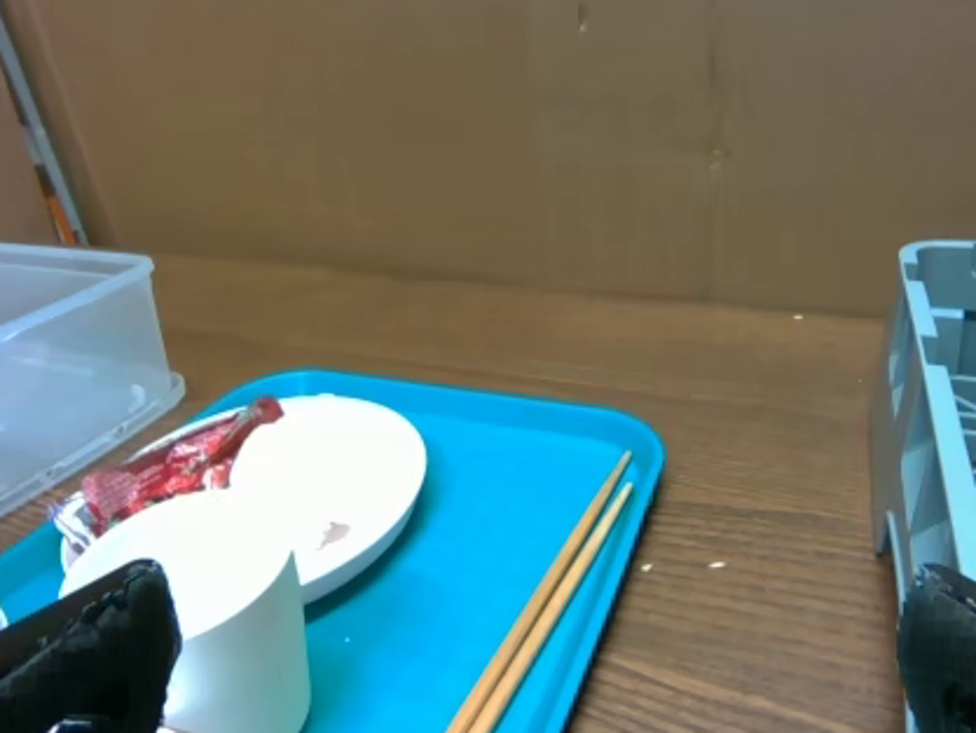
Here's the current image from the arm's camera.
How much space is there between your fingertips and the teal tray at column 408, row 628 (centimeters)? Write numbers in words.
Twenty-seven centimetres

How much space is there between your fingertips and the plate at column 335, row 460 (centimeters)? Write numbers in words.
Thirty-seven centimetres

